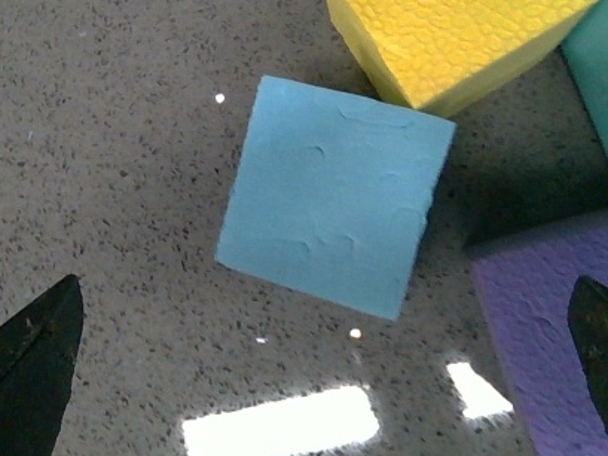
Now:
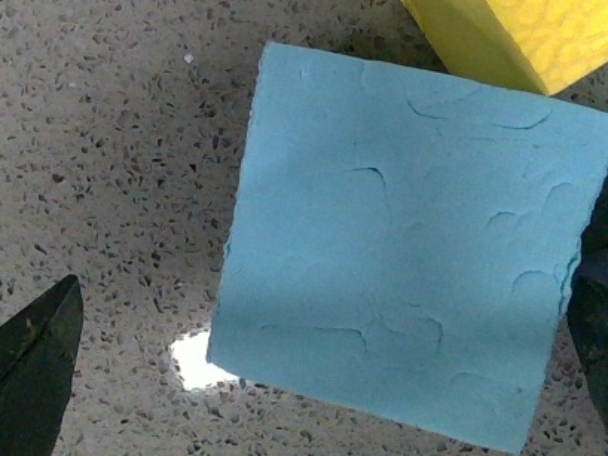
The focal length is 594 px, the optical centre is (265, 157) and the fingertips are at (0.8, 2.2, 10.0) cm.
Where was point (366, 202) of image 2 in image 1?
[313, 166]
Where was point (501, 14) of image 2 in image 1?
[389, 64]
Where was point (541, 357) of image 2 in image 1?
[408, 259]
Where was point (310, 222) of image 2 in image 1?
[281, 176]
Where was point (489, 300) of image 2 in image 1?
[380, 225]
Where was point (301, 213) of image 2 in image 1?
[276, 171]
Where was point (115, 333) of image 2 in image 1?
[152, 284]
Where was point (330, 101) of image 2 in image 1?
[296, 108]
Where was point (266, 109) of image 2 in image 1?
[260, 111]
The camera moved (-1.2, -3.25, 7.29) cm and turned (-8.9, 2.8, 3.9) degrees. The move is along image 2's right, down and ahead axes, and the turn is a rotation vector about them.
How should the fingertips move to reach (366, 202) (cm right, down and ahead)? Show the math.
Same point in image 1: (313, 166)
Lens distortion: small
With the camera's turn undone = (313, 166) rotated by (8.9, -2.8, -3.9) degrees = (282, 71)
Disparity in y = 71 - 202 = -131 px
Pixels from centre = 71 - 157 = -86 px
Depth = (focal length * move down - pixels from centre * move ahead) / disparity = (594 * (-3.25) - (-86) * 7.29) / (-131) = (-1930.5 - (-626.94)) / (-131) = -1303.56 / (-131) = 10.0 cm
Right of the camera = (x - centre x) * depth / focal length = (366 - 265) * 10.0 / 594 = 1.7 cm
Down from the camera = (y - centre y) * depth / focal length = (202 - 157) * 10.0 / 594 = 0.8 cm
From the fingertips = (right, down, depth) - fingertips = (1.7, 0.8, 10.0) - (0.8, 2.2, 10.0) = (0.9, -1.4, 0.0) cm
Between the fingers? maybe
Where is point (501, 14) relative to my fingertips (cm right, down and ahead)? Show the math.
Same point in image 1: (389, 64)
Lens distortion: small
With the camera's turn undone = (389, 64) rotated by (8.9, -2.8, -3.9) degrees = (353, -40)
Disparity in x = 353 - 501 = -148 px
Pixels from centre = 353 - 265 = 88 px
Depth = (focal length * move right - pixels from centre * move ahead) / disparity = (594 * (-1.2) - 88 * 7.29) / (-148) = (-712.8 - 641.52) / (-148) = -1354.32 / (-148) = 9.2 cm
Right of the camera = (x - centre x) * depth / focal length = (501 - 265) * 9.2 / 594 = 3.7 cm
Down from the camera = (y - centre y) * depth / focal length = (14 - 157) * 9.2 / 594 = -2.2 cm
From the fingertips = (right, down, depth) - fingertips = (3.7, -2.2, 9.2) - (0.8, 2.2, 10.0) = (2.9, -4.4, -0.8) cm
Between the fingers? no
